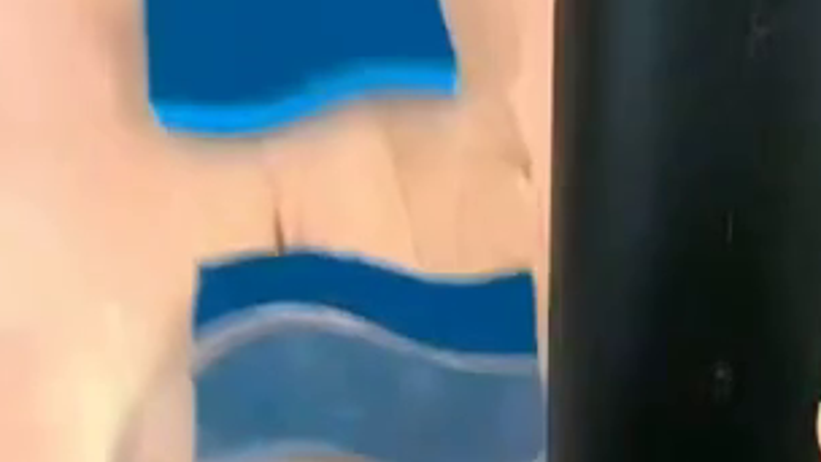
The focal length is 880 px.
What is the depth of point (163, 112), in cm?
28.8
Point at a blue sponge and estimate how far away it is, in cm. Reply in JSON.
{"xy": [295, 28], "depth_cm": 30.4}
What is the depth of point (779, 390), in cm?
7.3
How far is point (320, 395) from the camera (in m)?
0.262
